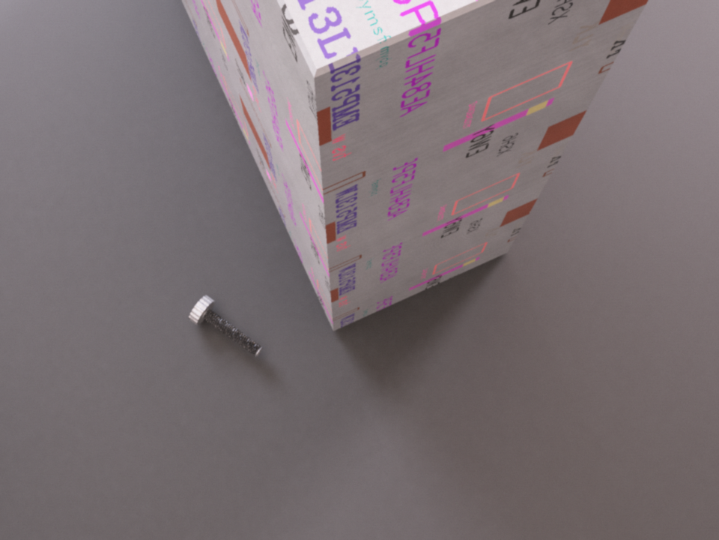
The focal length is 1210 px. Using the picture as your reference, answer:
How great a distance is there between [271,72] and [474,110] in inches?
1.54

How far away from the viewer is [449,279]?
0.397 metres

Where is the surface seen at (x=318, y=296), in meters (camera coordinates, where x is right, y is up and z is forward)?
(-0.013, -0.009, 0.389)

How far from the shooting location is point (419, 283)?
1.247ft

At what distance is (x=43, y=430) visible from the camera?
1.263 ft

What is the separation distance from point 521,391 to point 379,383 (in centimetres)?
4.6

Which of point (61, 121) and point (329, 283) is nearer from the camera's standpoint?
point (329, 283)

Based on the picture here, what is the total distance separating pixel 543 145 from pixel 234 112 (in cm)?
14.9

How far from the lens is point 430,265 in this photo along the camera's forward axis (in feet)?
1.173

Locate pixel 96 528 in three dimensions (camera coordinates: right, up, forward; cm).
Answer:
(-8.2, -8.1, 37.9)

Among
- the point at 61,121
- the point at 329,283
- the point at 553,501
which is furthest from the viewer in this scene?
the point at 61,121

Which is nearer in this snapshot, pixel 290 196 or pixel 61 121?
pixel 290 196

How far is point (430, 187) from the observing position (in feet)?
0.878

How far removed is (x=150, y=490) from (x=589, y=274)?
15.7 centimetres

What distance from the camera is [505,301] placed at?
0.395 metres

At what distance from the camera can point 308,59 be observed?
176mm

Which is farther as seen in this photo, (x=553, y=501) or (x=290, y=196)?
(x=553, y=501)

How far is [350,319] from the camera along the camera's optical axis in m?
0.385

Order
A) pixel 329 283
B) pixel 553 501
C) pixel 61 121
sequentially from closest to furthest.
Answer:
1. pixel 329 283
2. pixel 553 501
3. pixel 61 121

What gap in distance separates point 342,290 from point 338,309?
0.081 ft

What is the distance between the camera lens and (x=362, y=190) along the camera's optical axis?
9.65 inches

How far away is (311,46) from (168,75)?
0.803 ft

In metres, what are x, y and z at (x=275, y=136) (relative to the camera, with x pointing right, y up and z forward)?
(-0.020, 0.031, 0.283)
